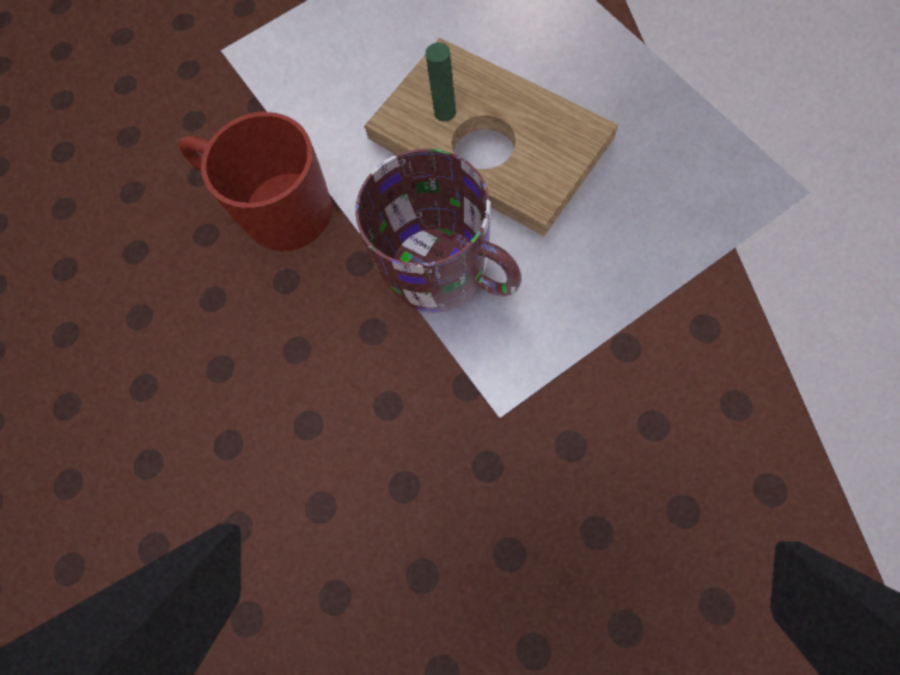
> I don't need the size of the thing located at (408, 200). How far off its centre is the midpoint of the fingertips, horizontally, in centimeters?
22.1 cm
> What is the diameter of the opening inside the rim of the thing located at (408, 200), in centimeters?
8.1 cm
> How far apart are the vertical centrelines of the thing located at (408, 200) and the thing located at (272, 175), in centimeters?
13.2 cm
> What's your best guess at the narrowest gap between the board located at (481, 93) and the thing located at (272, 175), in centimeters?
5.4 cm
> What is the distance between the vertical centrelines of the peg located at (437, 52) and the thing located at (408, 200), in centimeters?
13.2 cm
